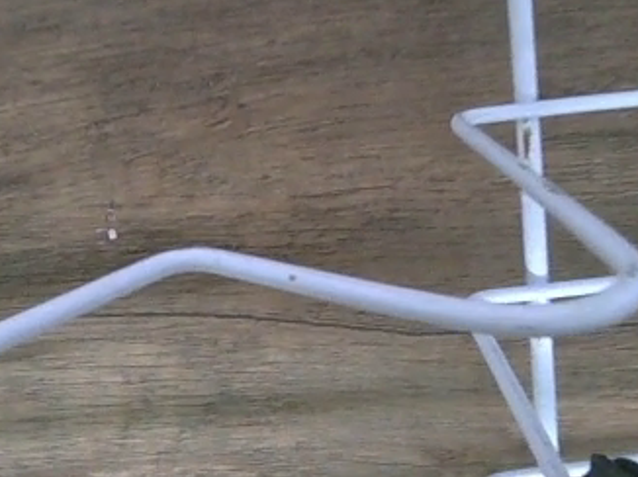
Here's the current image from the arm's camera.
[request] For this image, determine the depth of the point at (x=486, y=102). Tell me briefly.
[reply] Around 153 mm.
[request] depth from camera for the point at (x=83, y=429)
Tell me briefly.
[reply] Approximately 152 mm.
[request] quick q: the point at (x=462, y=278) under 96 mm from the cam?
[reply] No
[request] How far is the point at (x=55, y=257) from the point at (x=527, y=372)? Tell me briefly.
[reply] roughly 97 mm
